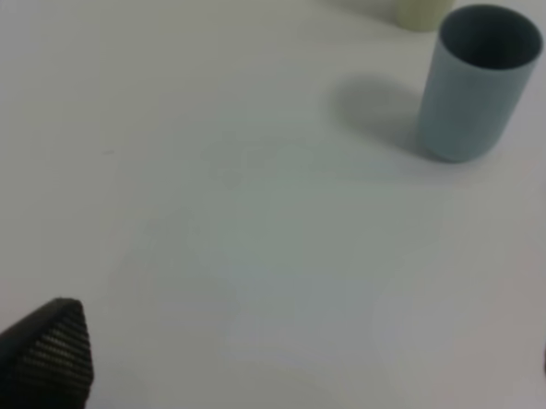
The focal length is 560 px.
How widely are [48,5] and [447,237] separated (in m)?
0.466

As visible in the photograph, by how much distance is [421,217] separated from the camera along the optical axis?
41.7 cm

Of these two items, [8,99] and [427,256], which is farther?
[8,99]

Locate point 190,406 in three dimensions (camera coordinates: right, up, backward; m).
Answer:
(-0.049, -0.120, -0.336)

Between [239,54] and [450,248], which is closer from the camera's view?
[450,248]

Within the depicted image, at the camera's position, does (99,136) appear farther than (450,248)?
Yes

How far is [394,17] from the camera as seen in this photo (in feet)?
1.832

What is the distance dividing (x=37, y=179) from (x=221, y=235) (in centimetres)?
16.0

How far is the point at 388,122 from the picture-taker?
1.567 feet

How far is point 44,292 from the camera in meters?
0.388

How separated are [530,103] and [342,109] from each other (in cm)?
16.1

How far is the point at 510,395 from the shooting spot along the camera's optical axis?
1.098 feet

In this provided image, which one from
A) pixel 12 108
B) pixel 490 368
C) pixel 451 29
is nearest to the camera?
pixel 490 368

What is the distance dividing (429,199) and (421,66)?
154mm

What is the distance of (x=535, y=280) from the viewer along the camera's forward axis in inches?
15.03

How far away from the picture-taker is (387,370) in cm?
34.6

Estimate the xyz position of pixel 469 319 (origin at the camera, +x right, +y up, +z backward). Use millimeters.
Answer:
(127, -74, -365)

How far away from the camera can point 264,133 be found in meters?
0.473

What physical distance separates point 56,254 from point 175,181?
103mm

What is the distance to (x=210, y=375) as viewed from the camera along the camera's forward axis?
0.348 m

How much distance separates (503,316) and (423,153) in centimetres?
14.8

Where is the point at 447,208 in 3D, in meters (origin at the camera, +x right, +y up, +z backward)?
(0.131, -0.003, -0.421)

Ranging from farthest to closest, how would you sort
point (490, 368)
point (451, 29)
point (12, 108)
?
point (12, 108) > point (451, 29) > point (490, 368)
